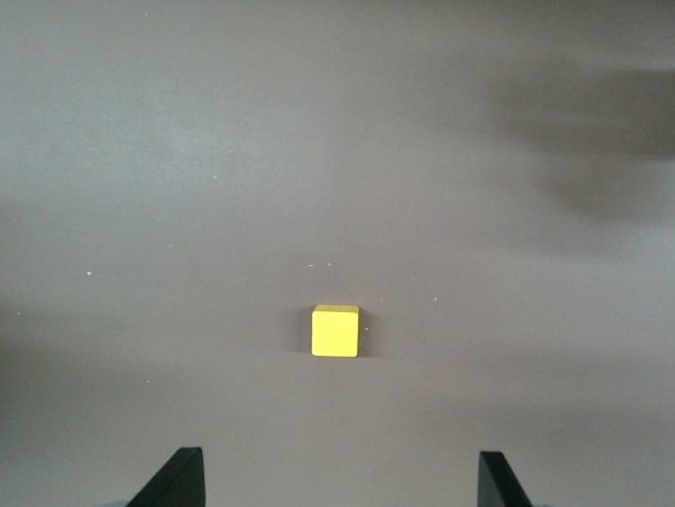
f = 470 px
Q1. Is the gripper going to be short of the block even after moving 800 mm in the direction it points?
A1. Nope

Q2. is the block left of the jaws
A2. Yep

